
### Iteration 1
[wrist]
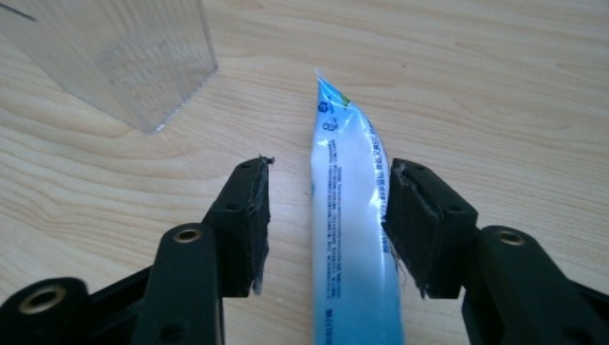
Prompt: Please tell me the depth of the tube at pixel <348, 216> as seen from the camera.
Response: 14.6 cm


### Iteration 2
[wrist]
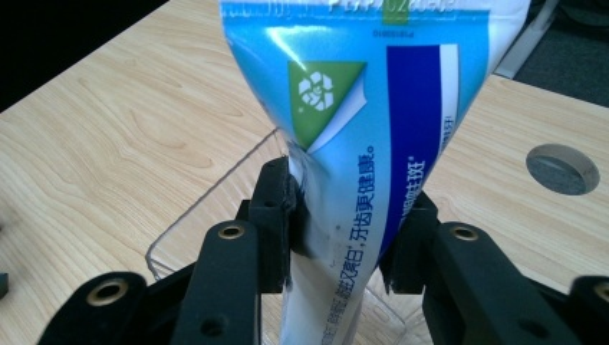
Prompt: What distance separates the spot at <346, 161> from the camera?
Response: 6.1 cm

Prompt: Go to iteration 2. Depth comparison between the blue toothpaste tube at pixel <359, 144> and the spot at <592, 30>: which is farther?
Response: the spot at <592, 30>

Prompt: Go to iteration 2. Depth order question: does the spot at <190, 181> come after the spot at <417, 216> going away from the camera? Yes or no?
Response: yes

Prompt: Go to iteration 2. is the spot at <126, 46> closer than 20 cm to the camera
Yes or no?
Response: no

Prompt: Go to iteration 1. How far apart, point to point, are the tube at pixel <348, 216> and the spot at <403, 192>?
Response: 5.7 cm

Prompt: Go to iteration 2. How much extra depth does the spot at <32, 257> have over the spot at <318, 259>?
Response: 18.7 cm

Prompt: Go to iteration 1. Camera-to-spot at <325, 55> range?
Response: 25.1 cm

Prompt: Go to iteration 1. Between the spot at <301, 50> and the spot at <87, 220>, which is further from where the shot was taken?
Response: the spot at <301, 50>

